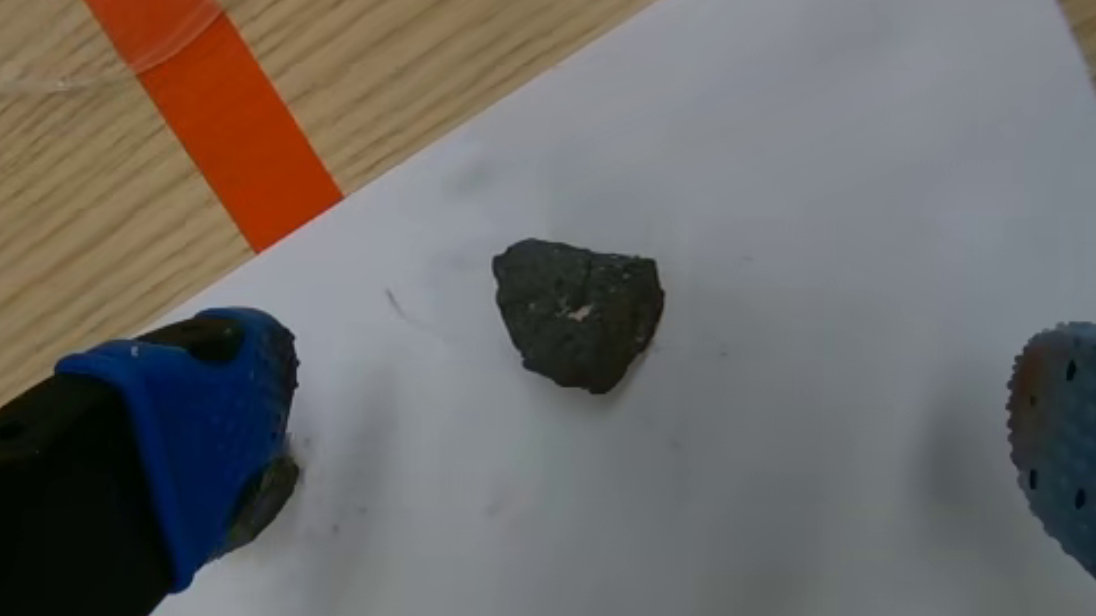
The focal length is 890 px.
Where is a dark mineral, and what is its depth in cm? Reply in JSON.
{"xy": [580, 311], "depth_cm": 14.0}
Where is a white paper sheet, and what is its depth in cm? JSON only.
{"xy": [741, 608], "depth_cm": 17.1}
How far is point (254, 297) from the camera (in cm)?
16.2
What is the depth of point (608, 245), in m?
0.15
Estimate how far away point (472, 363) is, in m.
0.16
